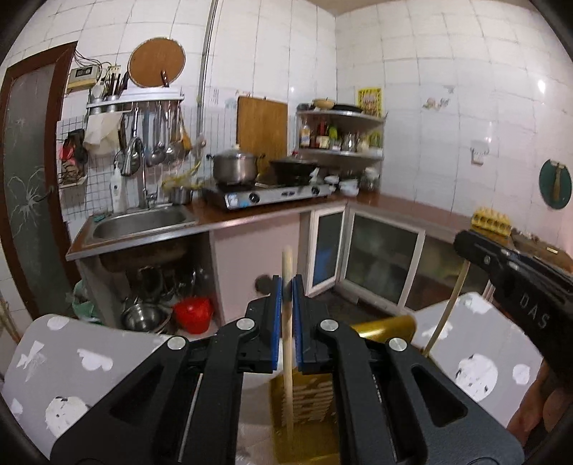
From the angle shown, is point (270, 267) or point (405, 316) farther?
point (270, 267)

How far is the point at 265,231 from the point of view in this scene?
112.0 cm

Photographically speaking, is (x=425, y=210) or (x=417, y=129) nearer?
(x=425, y=210)

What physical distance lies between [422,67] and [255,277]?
2001mm

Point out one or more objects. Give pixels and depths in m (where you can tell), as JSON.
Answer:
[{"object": "yellow slotted holder", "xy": [307, 404], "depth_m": 0.165}, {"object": "grey patterned table", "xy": [82, 361]}]

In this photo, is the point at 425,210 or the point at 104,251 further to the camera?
the point at 425,210

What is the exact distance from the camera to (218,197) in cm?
101.4

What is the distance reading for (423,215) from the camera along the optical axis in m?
1.143

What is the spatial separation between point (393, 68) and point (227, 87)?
1377 mm

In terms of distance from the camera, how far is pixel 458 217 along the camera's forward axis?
115.2cm

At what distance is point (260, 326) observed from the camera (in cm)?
7.9

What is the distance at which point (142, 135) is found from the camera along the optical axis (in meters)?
0.970

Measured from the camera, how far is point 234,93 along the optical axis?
1.288 m

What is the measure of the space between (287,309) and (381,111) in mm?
1984

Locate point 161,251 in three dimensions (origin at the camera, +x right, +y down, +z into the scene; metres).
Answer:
(-0.526, 0.099, 0.822)

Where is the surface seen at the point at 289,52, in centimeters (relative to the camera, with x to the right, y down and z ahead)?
(2.5, -146.7, 142.6)

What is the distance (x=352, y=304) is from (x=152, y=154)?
5.360ft

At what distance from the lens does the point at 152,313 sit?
0.926 metres
